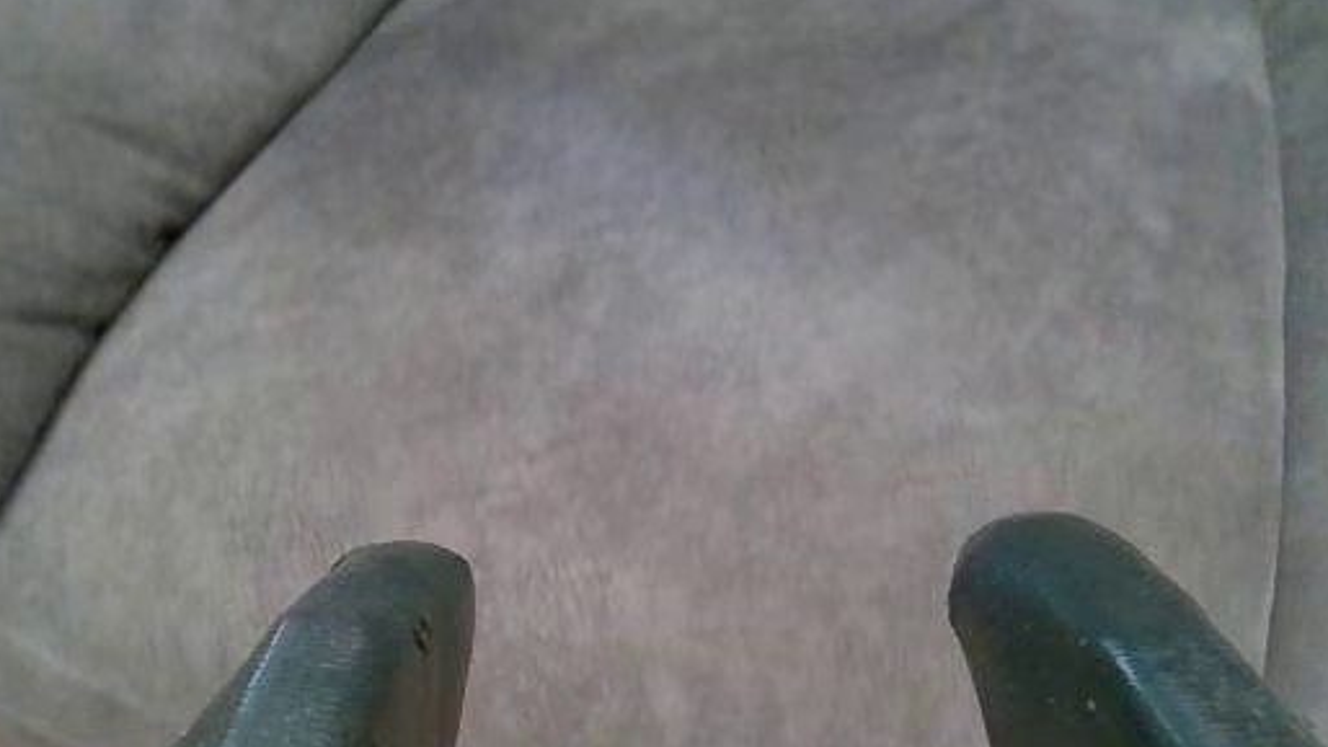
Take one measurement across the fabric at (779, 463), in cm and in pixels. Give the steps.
Actual span ≈ 46.0 cm
Opposite edges: (59, 422), (1276, 492)
Apparent span = √((1276 − 59)² + (492 − 422)²) = 1219 px
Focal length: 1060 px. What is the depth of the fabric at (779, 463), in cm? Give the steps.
Depth = focal length × actual span ÷ apparent span = 1060 × 46.0 ÷ 1219 = 40.0 cm
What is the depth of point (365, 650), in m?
0.074
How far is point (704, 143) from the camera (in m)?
0.451
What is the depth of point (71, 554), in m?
0.404
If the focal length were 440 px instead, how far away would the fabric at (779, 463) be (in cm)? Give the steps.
Depth = focal length × actual span ÷ apparent span = 440 × 46.0 ÷ 1219 = 16.6 cm
